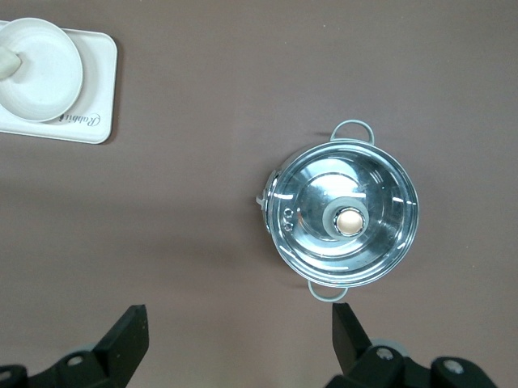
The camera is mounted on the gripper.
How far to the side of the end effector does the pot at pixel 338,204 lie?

right 13.0 centimeters

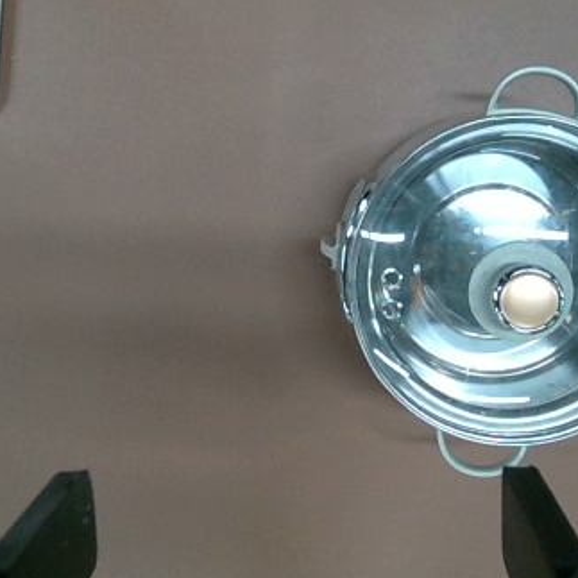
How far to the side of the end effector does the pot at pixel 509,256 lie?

right 12.2 centimeters

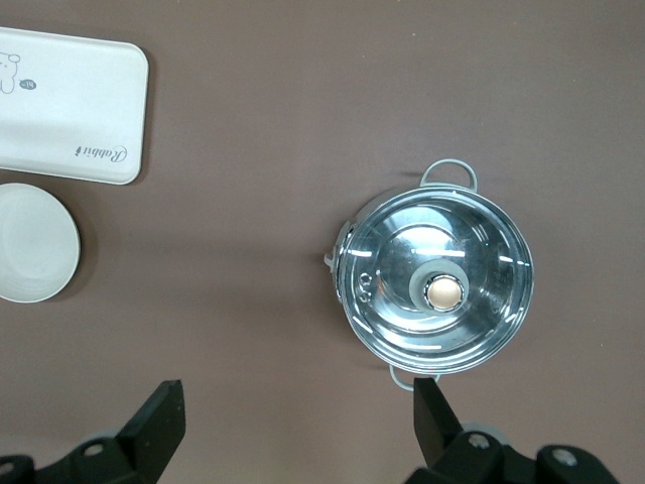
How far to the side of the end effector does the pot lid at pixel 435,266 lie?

right 14.2 centimeters

